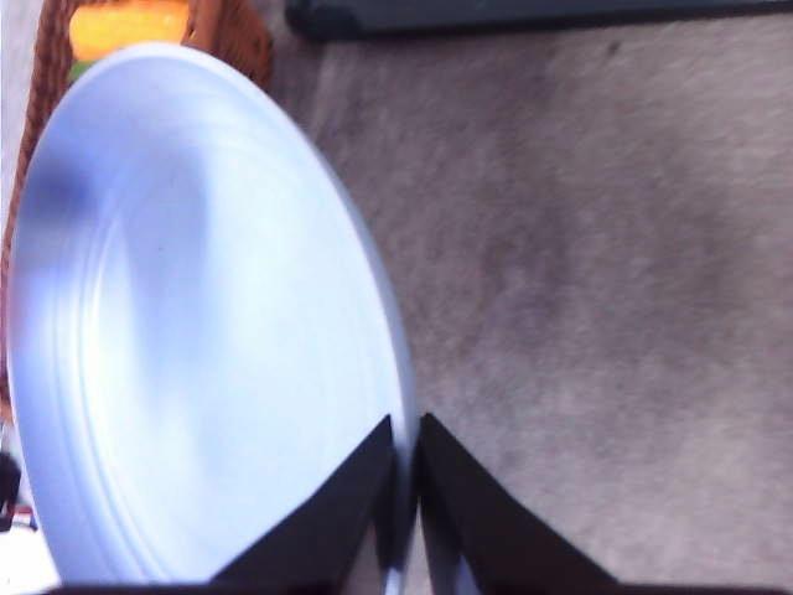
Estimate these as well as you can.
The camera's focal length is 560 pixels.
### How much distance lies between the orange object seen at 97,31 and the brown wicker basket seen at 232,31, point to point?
About 10.6 cm apart.

